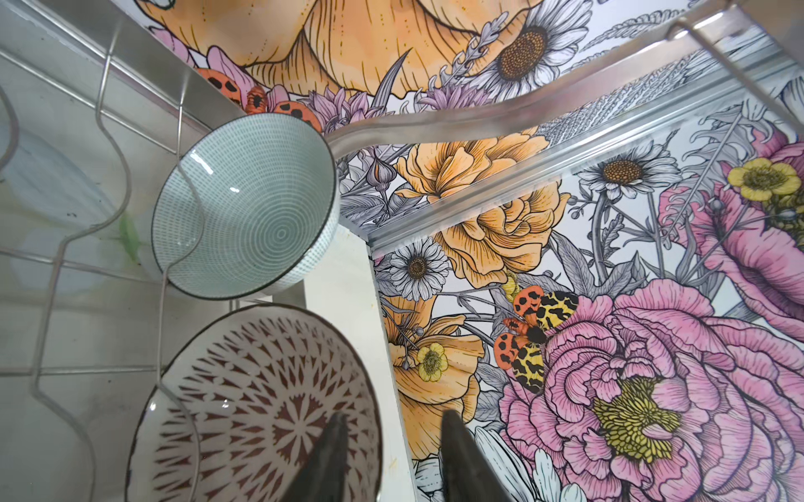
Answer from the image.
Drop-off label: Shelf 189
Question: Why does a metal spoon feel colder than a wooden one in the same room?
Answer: Metal conducts heat away from your hand faster than wood does.

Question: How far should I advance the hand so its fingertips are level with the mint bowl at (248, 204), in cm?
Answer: 11.9 cm

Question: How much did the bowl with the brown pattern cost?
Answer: Can't tell from the photo

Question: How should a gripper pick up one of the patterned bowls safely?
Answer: Gently by the rim, without knocking it

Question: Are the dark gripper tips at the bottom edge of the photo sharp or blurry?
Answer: Blurry

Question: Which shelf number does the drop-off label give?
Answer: Shelf 189

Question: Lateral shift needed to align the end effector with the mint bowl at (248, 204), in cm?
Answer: left 9.2 cm

